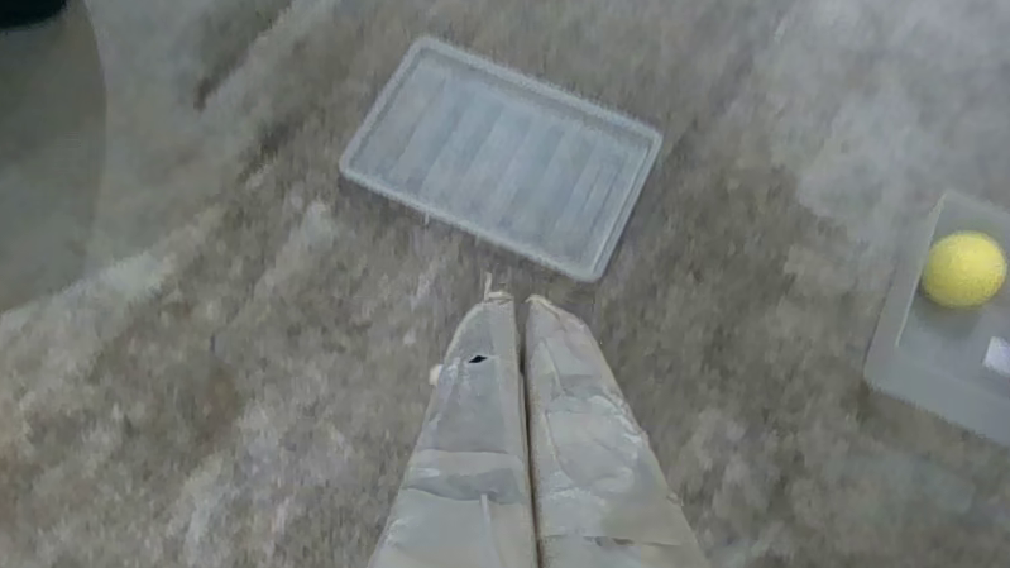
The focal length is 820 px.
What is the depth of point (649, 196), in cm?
78.7
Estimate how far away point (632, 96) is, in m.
0.828
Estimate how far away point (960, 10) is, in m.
0.882
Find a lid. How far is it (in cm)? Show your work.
Location: (503, 157)
Edges: (375, 101), (631, 211)
Size in pixels = √((631 − 375)² + (211 − 101)²) = 279 px
Real size ≈ 27.3 cm
Distance = focal length × real size ÷ size in pixels = 820 × 27.3 ÷ 279 = 80.2 cm
